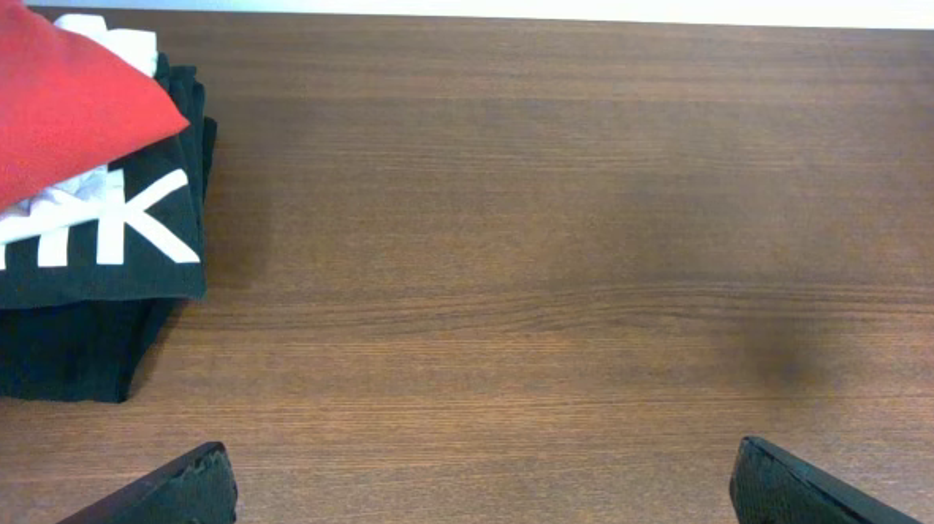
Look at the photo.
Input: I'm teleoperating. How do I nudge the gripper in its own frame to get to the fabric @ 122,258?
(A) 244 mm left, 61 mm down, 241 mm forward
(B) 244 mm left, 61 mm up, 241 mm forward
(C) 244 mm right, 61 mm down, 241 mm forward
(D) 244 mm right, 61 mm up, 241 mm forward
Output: (A) 244 mm left, 61 mm down, 241 mm forward
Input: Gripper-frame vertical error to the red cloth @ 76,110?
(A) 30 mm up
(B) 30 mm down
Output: (A) 30 mm up
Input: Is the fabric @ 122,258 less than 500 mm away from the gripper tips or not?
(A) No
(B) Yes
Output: (B) Yes
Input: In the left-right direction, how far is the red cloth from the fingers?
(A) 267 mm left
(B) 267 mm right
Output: (A) 267 mm left
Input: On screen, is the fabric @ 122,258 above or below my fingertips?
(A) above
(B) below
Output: (A) above
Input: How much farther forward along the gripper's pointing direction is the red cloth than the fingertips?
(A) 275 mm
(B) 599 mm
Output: (A) 275 mm
